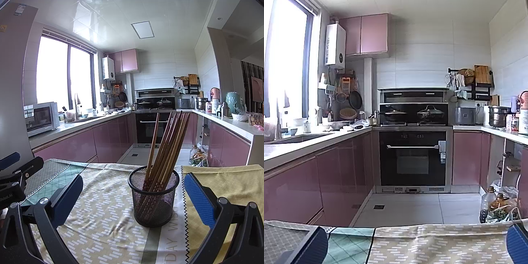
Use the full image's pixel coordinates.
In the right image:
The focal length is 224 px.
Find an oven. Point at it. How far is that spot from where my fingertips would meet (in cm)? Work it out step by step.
Where the fingertips would meet: at (416, 221), depth ≈ 13.1 cm
Oven: at (412, 157), depth ≈ 253.0 cm
Forward = object depth - fingertip depth = 253.0 - 13.1 = 239.9 cm
Right of the fingertips ≈ -4.3 cm
Down from the fingertips ≈ -10.5 cm
Straight-line distance = √(forward² + right² + down²) = √(239.9² + (-4.3)² + (-10.5)²) = 240.2 cm
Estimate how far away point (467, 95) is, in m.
2.829
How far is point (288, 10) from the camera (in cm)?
154.6
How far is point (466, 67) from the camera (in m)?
2.807
